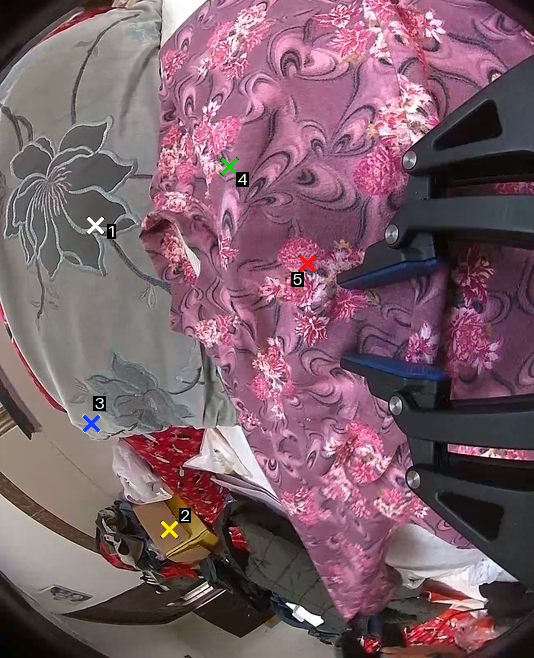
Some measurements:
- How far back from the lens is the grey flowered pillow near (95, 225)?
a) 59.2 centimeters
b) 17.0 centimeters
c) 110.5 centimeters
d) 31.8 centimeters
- b
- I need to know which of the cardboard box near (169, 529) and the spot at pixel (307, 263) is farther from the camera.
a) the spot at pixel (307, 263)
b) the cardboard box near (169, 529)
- b
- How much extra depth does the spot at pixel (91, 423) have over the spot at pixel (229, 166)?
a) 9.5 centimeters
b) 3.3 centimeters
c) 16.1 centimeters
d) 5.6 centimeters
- c
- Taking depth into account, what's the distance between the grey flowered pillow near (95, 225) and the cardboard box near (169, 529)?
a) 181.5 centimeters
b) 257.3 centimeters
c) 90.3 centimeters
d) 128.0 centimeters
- c
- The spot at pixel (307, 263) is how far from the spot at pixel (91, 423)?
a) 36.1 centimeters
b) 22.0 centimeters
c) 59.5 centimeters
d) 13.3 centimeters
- a
